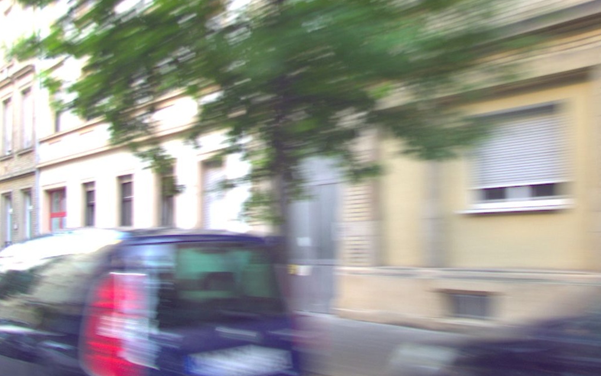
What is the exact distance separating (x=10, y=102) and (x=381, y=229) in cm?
1969

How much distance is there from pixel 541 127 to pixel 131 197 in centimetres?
1288

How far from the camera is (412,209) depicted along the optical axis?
31.5 feet

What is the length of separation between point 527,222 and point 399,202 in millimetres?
2329

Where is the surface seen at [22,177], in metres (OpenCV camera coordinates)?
(-10.05, -0.29, 22.67)

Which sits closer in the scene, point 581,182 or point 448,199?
point 581,182

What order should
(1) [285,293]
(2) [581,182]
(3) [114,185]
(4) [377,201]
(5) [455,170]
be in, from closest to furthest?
(1) [285,293]
(2) [581,182]
(5) [455,170]
(4) [377,201]
(3) [114,185]

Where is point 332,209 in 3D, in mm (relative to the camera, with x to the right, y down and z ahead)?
(626, 407, 11065)

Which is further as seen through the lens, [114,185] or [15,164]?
[15,164]

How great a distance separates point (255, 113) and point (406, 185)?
11.2 feet

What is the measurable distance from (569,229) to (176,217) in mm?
10980

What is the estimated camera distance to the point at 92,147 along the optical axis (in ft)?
60.4

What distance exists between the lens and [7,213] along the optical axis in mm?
24644

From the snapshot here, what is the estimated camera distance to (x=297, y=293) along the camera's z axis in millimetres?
3785

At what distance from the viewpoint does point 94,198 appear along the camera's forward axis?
1941 cm

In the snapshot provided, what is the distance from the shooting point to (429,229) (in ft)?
29.8

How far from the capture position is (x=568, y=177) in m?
7.87

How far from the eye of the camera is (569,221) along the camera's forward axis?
25.1ft

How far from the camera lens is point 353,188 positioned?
8976 mm

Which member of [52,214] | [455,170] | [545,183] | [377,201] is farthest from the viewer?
[52,214]

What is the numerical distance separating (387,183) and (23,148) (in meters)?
17.8

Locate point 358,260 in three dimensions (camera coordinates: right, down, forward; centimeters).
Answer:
(103, 124, 1024)
